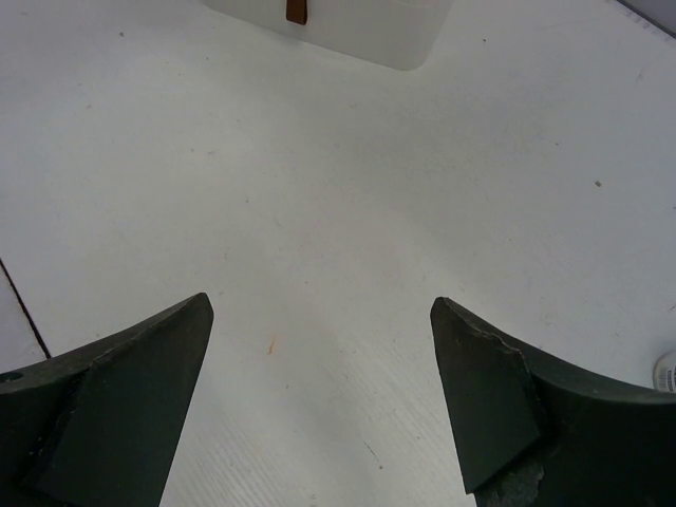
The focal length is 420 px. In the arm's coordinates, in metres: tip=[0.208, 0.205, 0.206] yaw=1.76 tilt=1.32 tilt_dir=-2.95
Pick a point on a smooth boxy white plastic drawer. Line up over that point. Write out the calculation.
Smooth boxy white plastic drawer: pixel (386, 32)
Going straight down, the gripper lands at: (324, 384)
Offset right in the image ≈ 0.054 m
Offset up in the image ≈ 0.335 m
Image right, in the arm's axes = (cos(yaw), sin(yaw)) = (cos(1.76), sin(1.76)) = (-0.188, 0.982)
Image up, in the arm's axes = (-sin(yaw), cos(yaw)) = (-0.982, -0.188)
Move = offset right · image right + offset up · image up = 0.054 · (-0.188, 0.982) + 0.335 · (-0.982, -0.188) = (-0.339, -0.010) m
Goal = tip + move = (0.208, 0.205) + (-0.339, -0.010) = (-0.131, 0.195) m
Length of the move = √((-0.339)² + (-0.010)²) = 0.339 m
Lined up already (within 0.02 m)? 0.339 ≥ 0.02, so no
